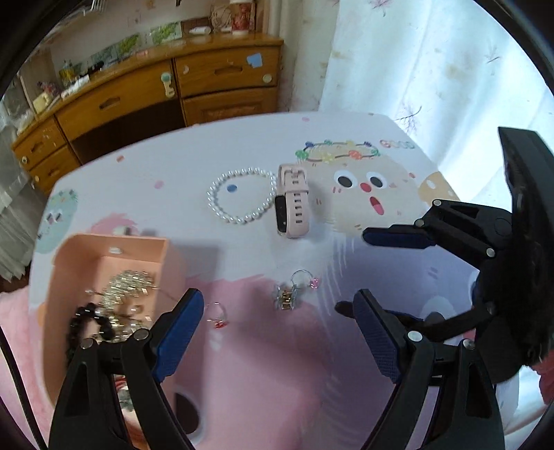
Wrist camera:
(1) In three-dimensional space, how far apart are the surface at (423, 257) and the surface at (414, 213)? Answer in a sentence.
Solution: The direct distance between the surface at (423, 257) and the surface at (414, 213) works out to 6.0 centimetres.
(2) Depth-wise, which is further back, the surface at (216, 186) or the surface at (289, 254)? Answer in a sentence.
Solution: Seen from the camera, of the surface at (216, 186) and the surface at (289, 254) the further one is the surface at (216, 186).
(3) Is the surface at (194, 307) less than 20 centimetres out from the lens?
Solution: Yes
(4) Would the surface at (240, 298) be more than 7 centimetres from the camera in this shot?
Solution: Yes
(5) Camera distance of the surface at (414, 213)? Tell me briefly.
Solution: The surface at (414, 213) is at a depth of 22.1 centimetres.
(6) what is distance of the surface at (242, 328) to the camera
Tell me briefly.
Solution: The depth at the surface at (242, 328) is 15.2 centimetres.
